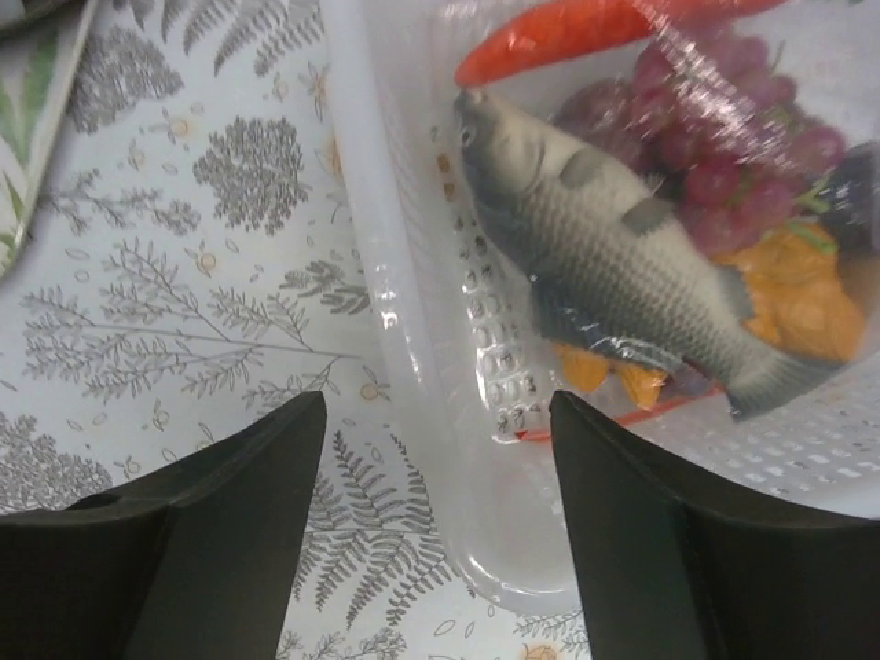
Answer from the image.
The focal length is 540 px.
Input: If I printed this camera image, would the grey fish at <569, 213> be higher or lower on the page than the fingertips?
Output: The grey fish at <569, 213> is higher in the camera image.
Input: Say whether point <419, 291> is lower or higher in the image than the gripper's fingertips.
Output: In the image, point <419, 291> appears higher than the gripper's fingertips.
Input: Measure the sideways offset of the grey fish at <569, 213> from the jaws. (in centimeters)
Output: 5.3 cm right to line up with the grey fish at <569, 213>.
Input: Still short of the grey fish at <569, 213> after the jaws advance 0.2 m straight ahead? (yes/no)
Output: No.
